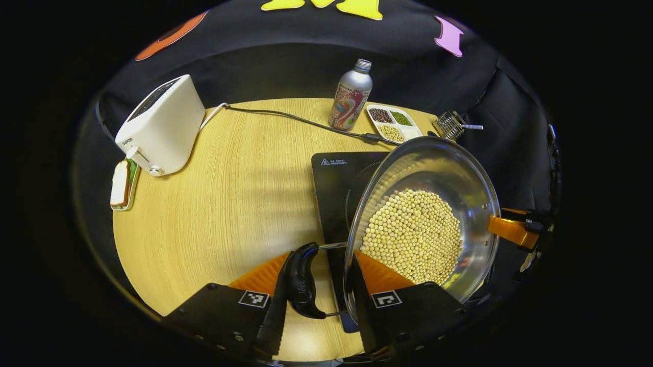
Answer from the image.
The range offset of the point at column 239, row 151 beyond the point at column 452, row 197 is 0.08 metres.
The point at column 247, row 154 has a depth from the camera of 0.28 metres.
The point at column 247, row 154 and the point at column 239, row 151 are 0.02 metres apart.
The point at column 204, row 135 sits 0.28 metres from the camera.
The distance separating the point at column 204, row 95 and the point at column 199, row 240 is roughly 0.44 metres.
